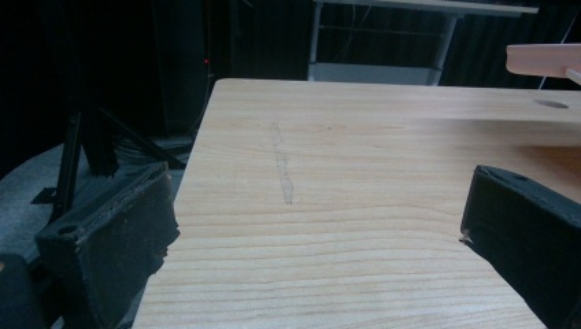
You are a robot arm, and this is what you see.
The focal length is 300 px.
Comparing the surface at (156,99) and the surface at (11,209), the more distant object is the surface at (156,99).
The scene depth at the surface at (226,292) is 0.16 m.
Going straight from the surface at (376,302) to the surface at (11,209) covers 1.37 m.
